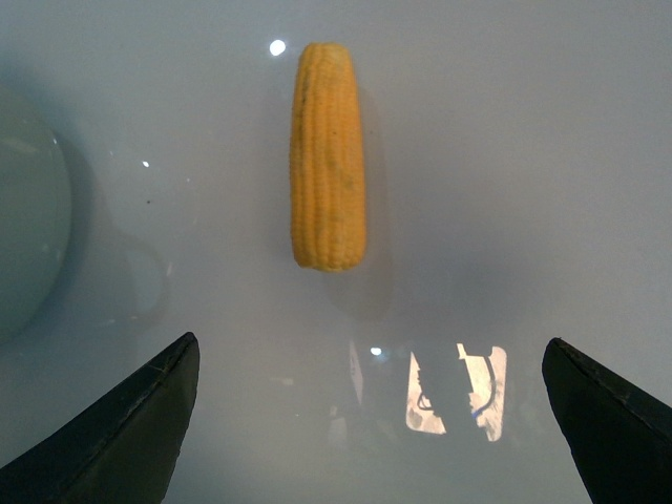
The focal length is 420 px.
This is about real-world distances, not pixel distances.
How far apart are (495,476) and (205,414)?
0.211 metres

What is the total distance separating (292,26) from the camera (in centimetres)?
33.1

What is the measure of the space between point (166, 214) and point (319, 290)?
142 mm

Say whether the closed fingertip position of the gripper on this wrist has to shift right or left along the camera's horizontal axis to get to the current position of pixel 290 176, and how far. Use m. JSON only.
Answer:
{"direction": "left", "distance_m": 0.037}

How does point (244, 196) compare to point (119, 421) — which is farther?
point (244, 196)

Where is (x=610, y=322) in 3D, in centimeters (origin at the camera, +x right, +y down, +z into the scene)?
(17.9, 4.3, 27.1)

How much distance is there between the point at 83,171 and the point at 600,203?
0.405m

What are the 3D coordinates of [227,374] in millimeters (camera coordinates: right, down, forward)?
(-83, 89, 317)

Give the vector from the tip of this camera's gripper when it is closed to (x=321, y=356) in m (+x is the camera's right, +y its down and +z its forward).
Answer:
(-0.018, 0.050, 0.204)

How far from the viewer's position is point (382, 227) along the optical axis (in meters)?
0.301

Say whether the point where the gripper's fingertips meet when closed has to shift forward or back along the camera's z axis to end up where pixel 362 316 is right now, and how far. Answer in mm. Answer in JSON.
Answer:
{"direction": "forward", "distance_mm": 200}

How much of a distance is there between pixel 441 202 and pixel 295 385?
6.68 inches

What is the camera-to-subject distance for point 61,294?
0.348 m

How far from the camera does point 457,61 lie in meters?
0.303

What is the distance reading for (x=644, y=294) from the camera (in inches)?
10.60

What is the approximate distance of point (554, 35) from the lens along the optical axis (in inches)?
11.60

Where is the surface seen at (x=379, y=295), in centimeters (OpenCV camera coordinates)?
(3.1, 2.8, 29.9)

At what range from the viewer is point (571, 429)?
9.0 centimetres

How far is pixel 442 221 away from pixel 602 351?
134 millimetres

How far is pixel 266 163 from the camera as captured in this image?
0.324 meters

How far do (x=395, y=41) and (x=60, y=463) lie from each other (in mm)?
327

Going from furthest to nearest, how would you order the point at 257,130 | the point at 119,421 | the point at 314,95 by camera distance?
the point at 257,130
the point at 314,95
the point at 119,421

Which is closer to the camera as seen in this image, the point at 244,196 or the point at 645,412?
the point at 645,412

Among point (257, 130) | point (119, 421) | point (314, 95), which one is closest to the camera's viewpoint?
point (119, 421)

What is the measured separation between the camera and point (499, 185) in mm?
290

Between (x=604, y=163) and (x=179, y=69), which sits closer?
(x=604, y=163)

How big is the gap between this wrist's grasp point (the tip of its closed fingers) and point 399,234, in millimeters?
205
